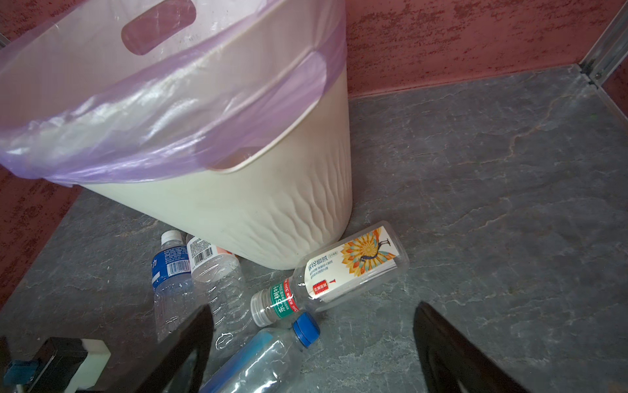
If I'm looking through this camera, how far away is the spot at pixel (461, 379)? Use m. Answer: About 0.065 m.
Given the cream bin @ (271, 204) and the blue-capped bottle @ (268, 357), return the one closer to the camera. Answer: The cream bin.
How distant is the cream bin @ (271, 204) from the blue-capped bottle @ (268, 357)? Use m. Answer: About 0.173 m.
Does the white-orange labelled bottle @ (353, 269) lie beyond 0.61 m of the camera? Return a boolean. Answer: False
